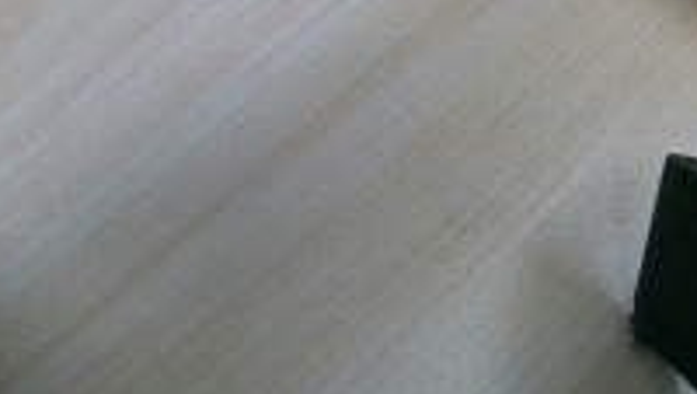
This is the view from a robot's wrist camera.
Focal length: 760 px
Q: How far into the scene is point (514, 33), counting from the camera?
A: 122 mm
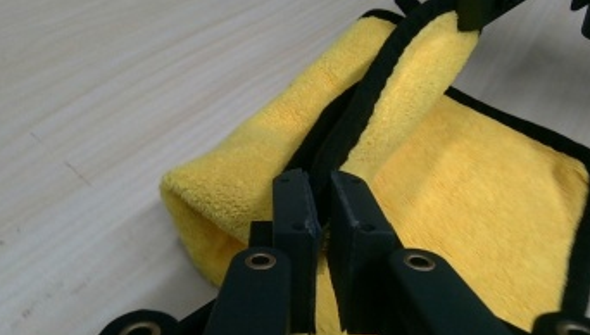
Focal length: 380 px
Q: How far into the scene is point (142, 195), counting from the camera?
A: 177 mm
